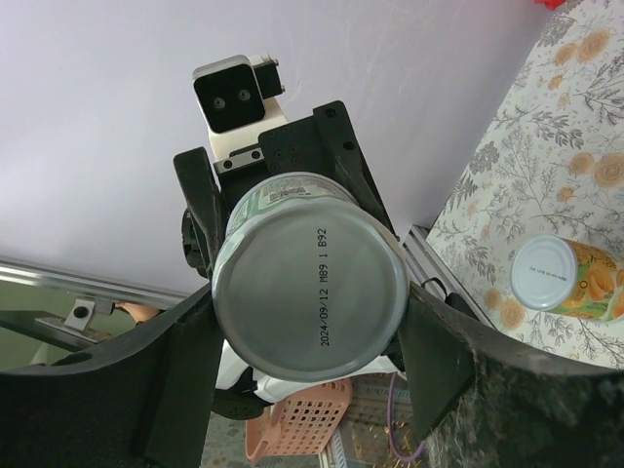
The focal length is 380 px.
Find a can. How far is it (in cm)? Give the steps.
Pixel: (310, 280)
Edges: (237, 353), (369, 214)
Apparent size = sqrt((369 - 237)^2 + (353 - 214)^2) = 192 px
Physical size ≈ 6.2 cm
Distance from the camera = focal length * physical size / apparent size = 380 * 6.2 / 192 = 12.3 cm
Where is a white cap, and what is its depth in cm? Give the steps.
Pixel: (544, 267)
Edges: (540, 309), (547, 235)
Apparent size = sqrt((547 - 540)^2 + (309 - 235)^2) = 74 px
Physical size ≈ 7.1 cm
Distance from the camera = focal length * physical size / apparent size = 380 * 7.1 / 74 = 36.5 cm
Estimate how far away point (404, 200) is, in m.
0.748
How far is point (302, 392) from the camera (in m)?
0.773
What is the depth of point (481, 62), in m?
0.638
